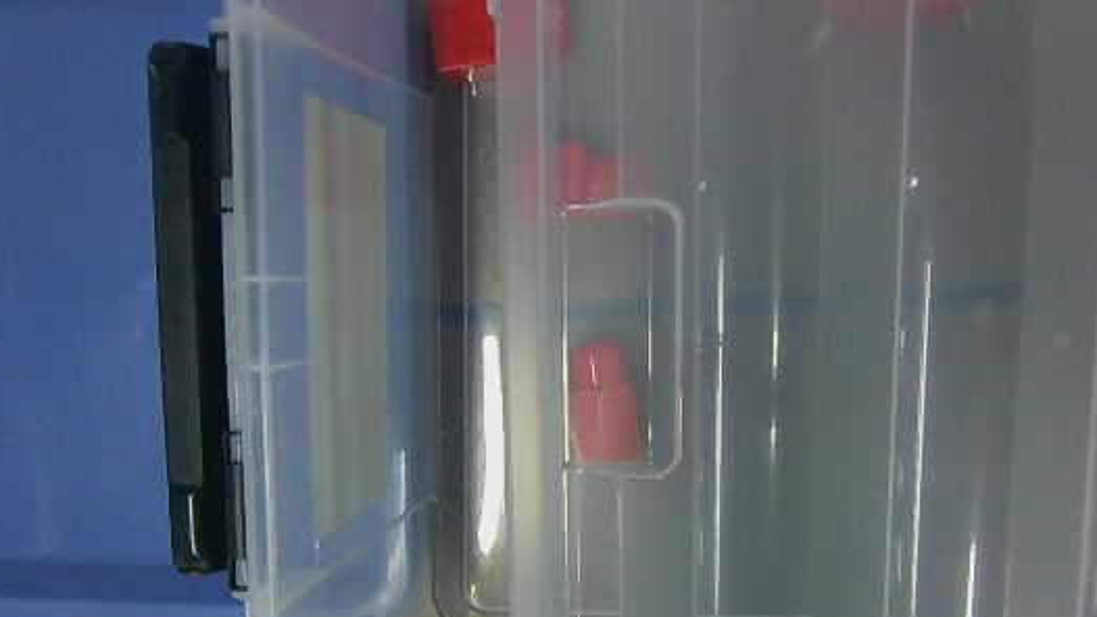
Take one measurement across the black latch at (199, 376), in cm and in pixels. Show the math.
Real size ≈ 17.4 cm
Endpoints: (186, 45), (207, 572)
Size in pixels = √((207 - 186)² + (572 - 45)²) = 527 px
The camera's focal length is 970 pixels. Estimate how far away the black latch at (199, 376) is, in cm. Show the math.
Depth = focal length × real size / size in pixels = 970 × 17.4 / 527 = 32.0 cm
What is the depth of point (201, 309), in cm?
32.3
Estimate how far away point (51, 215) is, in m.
0.462
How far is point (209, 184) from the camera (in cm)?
31.5
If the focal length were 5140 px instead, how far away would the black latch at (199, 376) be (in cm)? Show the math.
Depth = focal length × real size / size in pixels = 5140 × 17.4 / 527 = 169.7 cm
